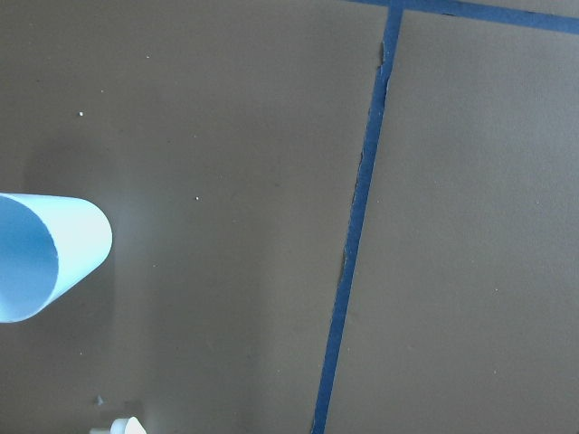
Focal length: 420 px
1. What's the 3D distance the spot at column 508, row 210 to the spot at column 186, row 239? Say it as you would aloud.
two hundred thirty-six millimetres
2. What's the 3D distance the spot at column 509, row 75 to the spot at column 90, row 133? Say it as you would aloud.
three hundred four millimetres
3. What's the 3D distance the spot at column 333, row 38 to the spot at column 431, row 353? Say it as you would aloud.
two hundred forty-one millimetres
4. camera to the spot at column 213, row 187 distance pls
Say it as you would aloud.
three hundred eleven millimetres
5. Guess how far the spot at column 509, row 75 is from the lens. Say it as you would aloud.
two hundred eighty-seven millimetres
6. Depth reading at the spot at column 333, row 38? Say it as you would aloud.
two hundred ninety-two millimetres
